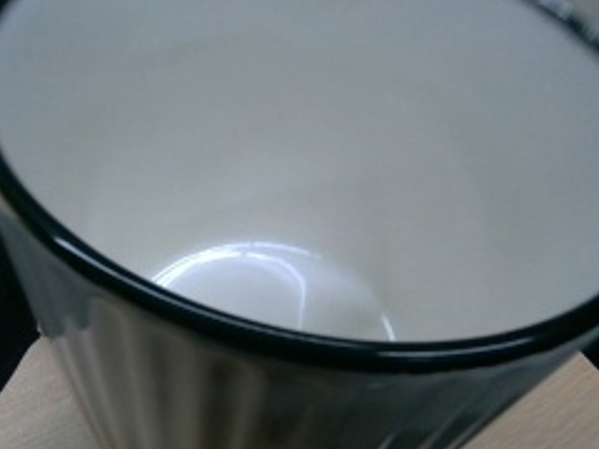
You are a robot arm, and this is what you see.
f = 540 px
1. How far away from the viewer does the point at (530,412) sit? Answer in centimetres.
15.3cm
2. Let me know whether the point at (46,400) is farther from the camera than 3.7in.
yes
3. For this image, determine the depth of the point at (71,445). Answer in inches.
5.0in
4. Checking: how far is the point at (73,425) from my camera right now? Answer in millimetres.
129mm
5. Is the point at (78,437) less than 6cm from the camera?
no
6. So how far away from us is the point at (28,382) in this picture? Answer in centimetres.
13.4cm
